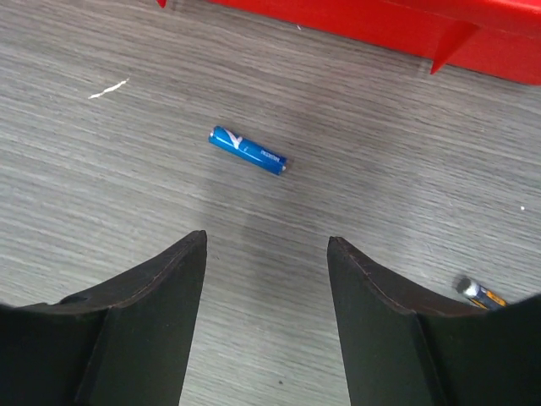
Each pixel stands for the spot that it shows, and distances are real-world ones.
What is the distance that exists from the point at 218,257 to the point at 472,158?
14.5cm

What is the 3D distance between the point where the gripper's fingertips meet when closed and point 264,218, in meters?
0.032

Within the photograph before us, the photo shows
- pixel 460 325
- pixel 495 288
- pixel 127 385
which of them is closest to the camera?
pixel 460 325

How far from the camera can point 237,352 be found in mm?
182

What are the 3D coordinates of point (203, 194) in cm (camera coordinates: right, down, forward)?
(-3.8, -0.4, 18.3)

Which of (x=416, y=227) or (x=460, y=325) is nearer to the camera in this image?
(x=460, y=325)

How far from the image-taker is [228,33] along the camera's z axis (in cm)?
18.1

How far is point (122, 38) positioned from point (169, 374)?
0.177m

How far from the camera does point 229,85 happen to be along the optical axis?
7.13 inches

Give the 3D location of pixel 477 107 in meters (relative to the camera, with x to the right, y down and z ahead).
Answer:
(0.108, -0.050, 0.172)

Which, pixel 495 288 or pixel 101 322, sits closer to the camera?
pixel 101 322

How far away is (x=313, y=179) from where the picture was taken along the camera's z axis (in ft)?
0.585

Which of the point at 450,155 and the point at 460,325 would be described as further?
the point at 450,155

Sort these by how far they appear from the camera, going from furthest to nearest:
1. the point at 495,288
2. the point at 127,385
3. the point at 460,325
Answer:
1. the point at 495,288
2. the point at 127,385
3. the point at 460,325

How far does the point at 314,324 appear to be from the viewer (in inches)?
7.04

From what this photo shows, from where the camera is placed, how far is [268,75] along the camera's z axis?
0.179m

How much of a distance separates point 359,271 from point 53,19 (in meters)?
0.216

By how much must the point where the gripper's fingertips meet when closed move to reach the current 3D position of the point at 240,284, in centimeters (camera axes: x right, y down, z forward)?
(-1.4, 2.7, 3.2)

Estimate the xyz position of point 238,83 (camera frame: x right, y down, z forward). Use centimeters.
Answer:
(-1.8, -6.5, 18.1)

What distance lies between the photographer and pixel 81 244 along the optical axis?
0.617 feet

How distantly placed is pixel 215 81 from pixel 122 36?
60mm

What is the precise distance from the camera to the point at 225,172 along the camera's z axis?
0.596 feet

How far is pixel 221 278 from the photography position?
0.182 metres

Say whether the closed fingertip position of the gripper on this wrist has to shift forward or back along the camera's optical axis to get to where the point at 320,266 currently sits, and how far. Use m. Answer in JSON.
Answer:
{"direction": "forward", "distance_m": 0.029}

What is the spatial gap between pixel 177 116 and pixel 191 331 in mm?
115

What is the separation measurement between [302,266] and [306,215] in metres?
0.028

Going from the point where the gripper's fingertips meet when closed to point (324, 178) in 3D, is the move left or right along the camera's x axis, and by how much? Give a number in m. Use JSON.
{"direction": "right", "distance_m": 0.031}
